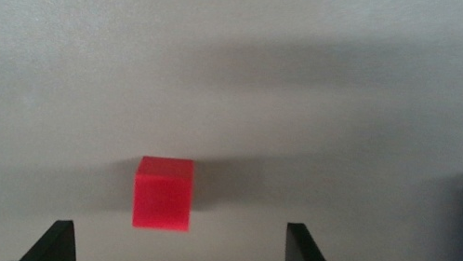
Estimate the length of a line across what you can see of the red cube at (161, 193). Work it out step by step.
Physical size ≈ 3.2 cm
Endpoints: (133, 191), (192, 196)
Size in pixels = √((192 − 133)² + (196 − 191)²) = 59 px
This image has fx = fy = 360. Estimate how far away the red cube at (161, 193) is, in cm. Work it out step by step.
Distance from the camera = focal length × physical size / size in pixels = 360 × 3.2 / 59 = 19.5 cm
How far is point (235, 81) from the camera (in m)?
0.23
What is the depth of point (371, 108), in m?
0.23
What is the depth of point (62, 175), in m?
0.24
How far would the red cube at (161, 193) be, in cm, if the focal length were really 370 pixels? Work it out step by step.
Distance from the camera = focal length × physical size / size in pixels = 370 × 3.2 / 59 = 20.1 cm
